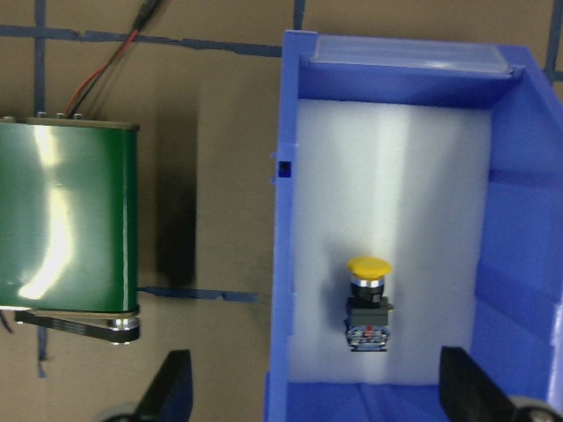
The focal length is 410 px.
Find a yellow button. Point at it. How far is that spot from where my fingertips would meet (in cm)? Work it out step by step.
Where the fingertips would meet: pixel (313, 358), depth ≈ 16.0 cm
Yellow button: pixel (364, 267), depth ≈ 36.0 cm
Ahead = object depth - fingertip depth = 36.0 - 16.0 = 20.0 cm
Right of the fingertips ≈ 6.0 cm
Down from the fingertips ≈ -0.8 cm
Straight-line distance = √(ahead² + right² + down²) = √(20.0² + 6.0² + (-0.8)²) = 20.9 cm
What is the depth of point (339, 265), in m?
0.38
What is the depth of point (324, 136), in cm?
36.2
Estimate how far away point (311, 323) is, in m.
0.38
